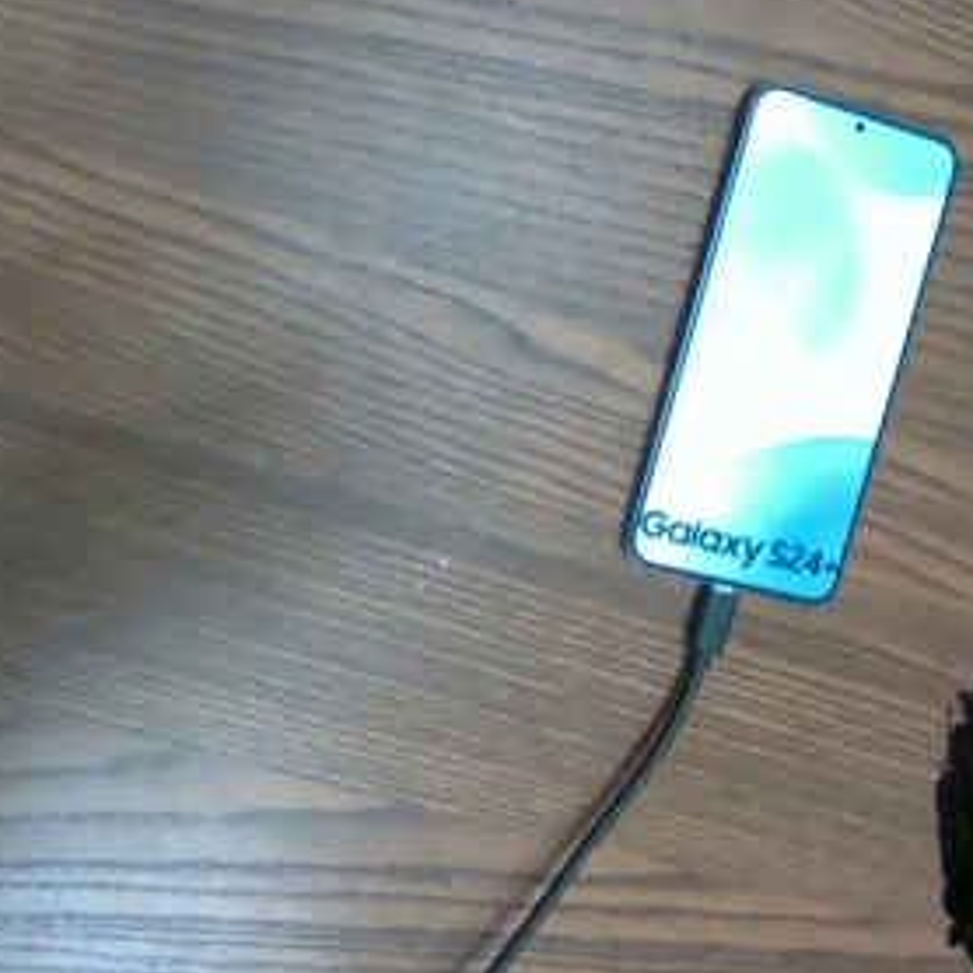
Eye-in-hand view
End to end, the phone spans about 6 inches.
